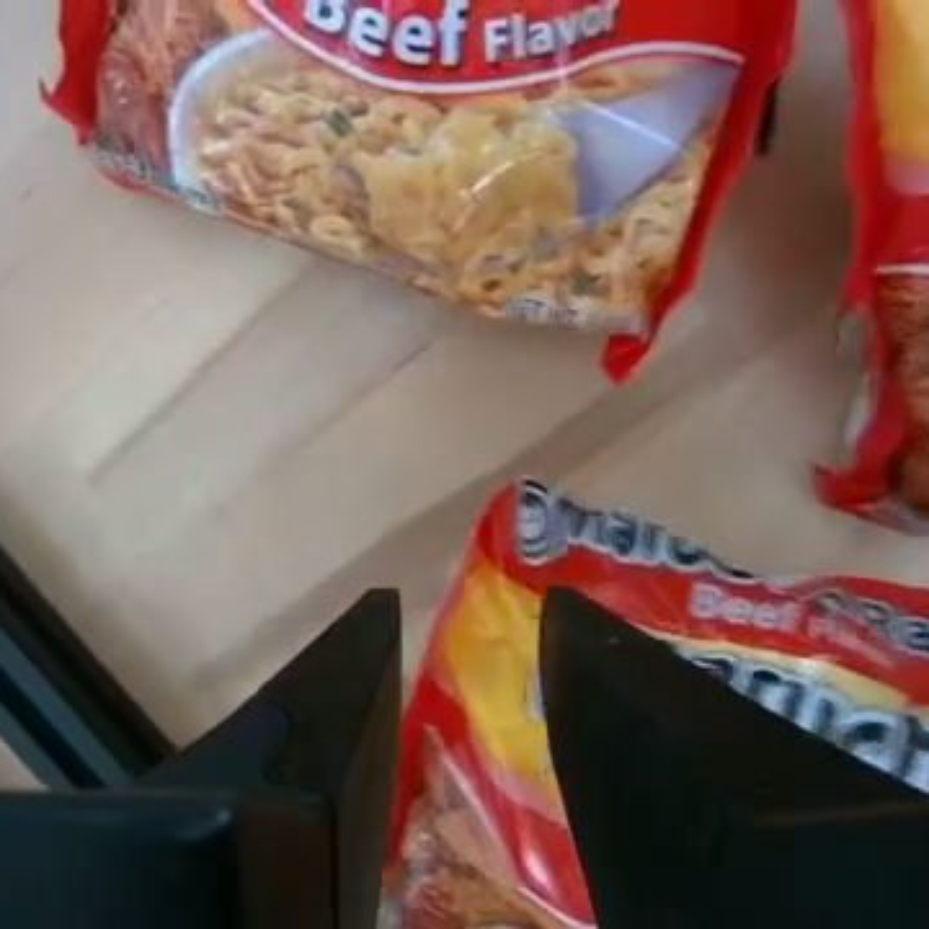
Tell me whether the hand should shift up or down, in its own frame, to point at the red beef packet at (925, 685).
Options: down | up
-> down
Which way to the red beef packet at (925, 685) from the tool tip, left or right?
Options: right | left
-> right
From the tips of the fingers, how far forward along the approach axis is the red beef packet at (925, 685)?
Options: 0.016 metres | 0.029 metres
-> 0.016 metres
